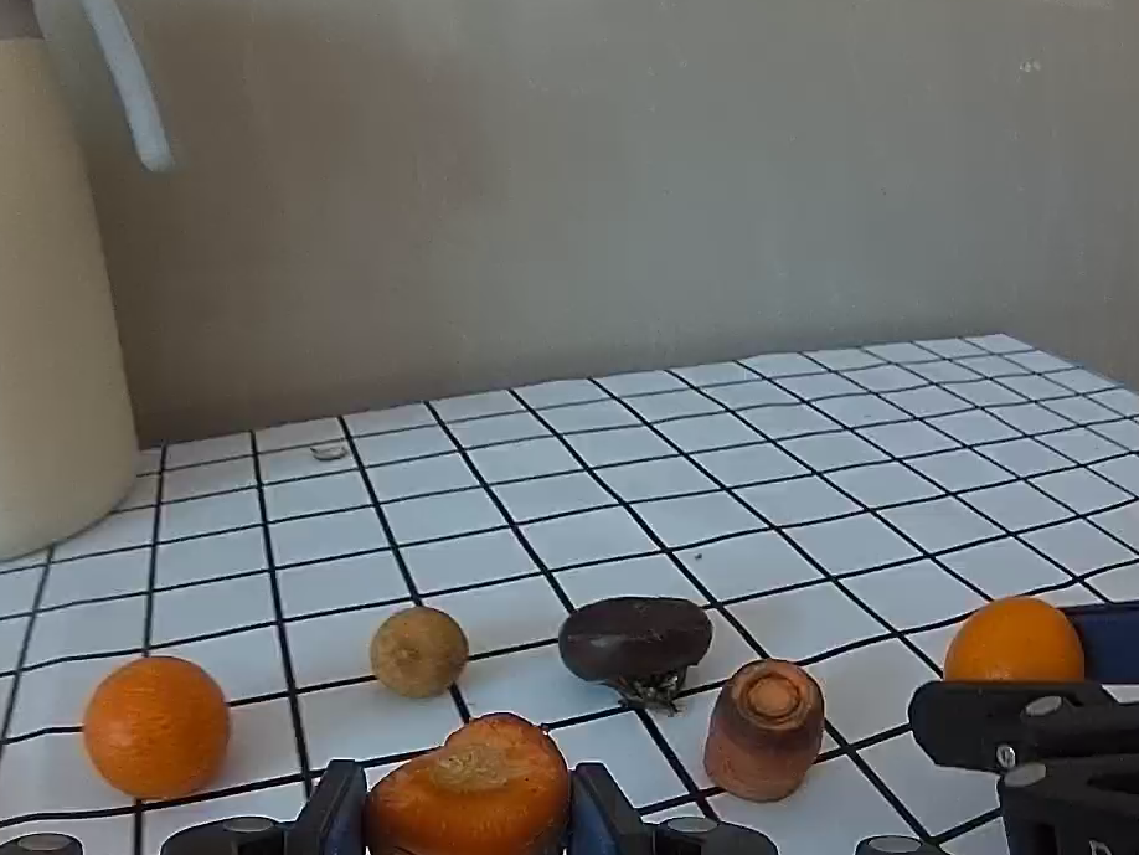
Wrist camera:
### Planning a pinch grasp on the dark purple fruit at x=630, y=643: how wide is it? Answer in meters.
0.037 m

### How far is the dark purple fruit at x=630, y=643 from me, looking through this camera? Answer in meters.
0.256 m

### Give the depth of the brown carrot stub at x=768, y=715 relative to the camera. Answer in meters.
0.218 m

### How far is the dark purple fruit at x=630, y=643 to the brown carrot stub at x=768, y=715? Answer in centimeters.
5.0 cm

